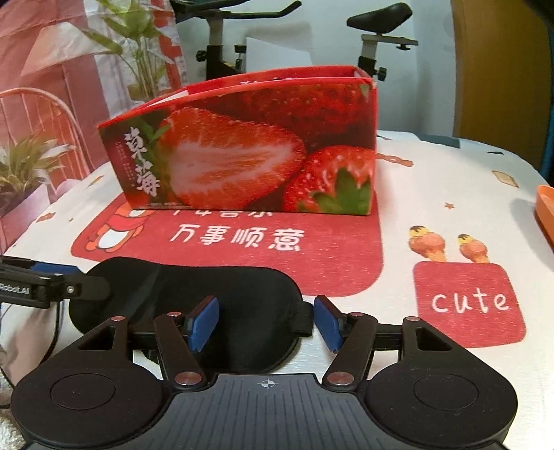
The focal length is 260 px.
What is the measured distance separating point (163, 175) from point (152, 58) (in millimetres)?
668

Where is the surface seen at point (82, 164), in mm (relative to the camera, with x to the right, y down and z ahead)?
(-457, -192, 505)

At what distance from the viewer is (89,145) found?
0.511m

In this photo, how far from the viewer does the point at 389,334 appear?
0.290ft

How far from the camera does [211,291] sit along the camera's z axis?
0.570 ft

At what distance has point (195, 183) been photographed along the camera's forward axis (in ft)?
0.861

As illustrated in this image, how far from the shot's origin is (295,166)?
0.219 metres

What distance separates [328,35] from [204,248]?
1.133 m

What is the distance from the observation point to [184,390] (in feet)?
0.181

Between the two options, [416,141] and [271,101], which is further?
[416,141]

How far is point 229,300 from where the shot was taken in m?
0.163

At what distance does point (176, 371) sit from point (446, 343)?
0.087 metres

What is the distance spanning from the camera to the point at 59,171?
441 millimetres

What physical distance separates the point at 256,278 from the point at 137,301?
99 millimetres

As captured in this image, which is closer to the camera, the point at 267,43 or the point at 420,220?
the point at 420,220

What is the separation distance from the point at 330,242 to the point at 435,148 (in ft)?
0.974

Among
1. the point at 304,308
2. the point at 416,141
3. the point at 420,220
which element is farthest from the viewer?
the point at 416,141

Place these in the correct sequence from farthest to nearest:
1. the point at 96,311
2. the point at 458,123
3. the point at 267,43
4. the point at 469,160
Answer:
the point at 267,43, the point at 458,123, the point at 469,160, the point at 96,311

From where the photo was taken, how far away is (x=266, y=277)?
6.81 inches

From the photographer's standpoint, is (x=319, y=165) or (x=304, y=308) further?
(x=319, y=165)

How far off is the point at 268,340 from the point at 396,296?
9.3 centimetres

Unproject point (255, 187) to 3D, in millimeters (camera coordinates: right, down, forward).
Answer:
(-10, -52, 245)

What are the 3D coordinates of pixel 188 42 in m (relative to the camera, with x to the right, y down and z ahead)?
(-0.376, -0.970, 0.943)
